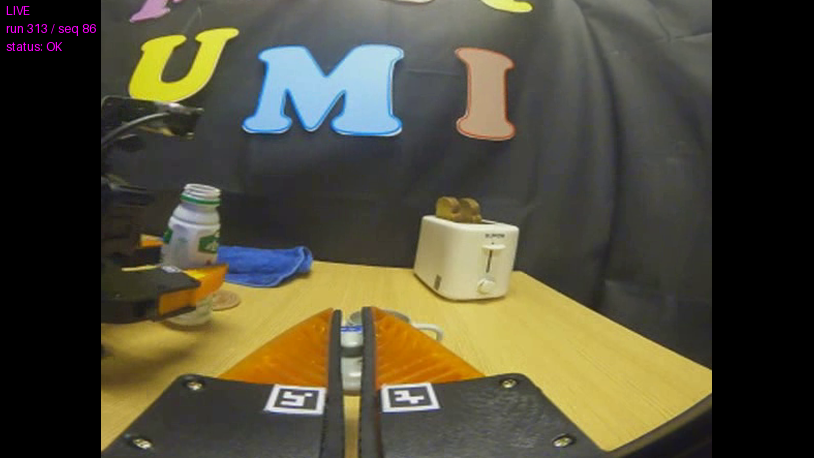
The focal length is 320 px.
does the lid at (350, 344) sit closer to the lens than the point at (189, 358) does Yep.
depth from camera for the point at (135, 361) 6.8 inches.
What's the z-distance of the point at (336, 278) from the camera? 23.3 inches.
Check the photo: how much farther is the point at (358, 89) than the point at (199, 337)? 15.8 inches.
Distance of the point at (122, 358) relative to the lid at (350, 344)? 9.9 inches.
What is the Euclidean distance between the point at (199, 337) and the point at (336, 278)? 13.4 inches.
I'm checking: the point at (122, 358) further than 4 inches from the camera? Yep.
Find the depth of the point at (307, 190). 26.3 inches.
